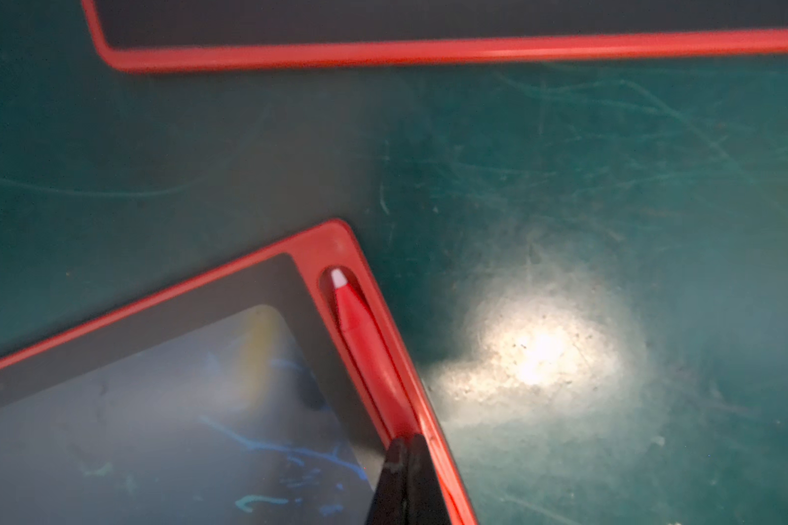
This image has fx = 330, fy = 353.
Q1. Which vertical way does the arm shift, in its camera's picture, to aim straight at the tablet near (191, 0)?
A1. Needs to go up.

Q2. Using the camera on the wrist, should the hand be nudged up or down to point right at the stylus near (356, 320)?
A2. Needs to go up.

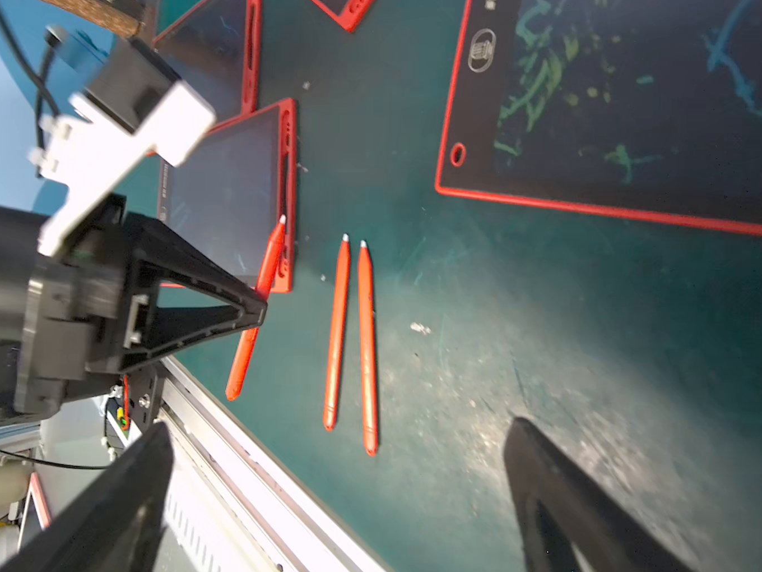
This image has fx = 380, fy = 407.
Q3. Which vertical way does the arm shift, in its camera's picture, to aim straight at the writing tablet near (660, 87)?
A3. Needs to go up.

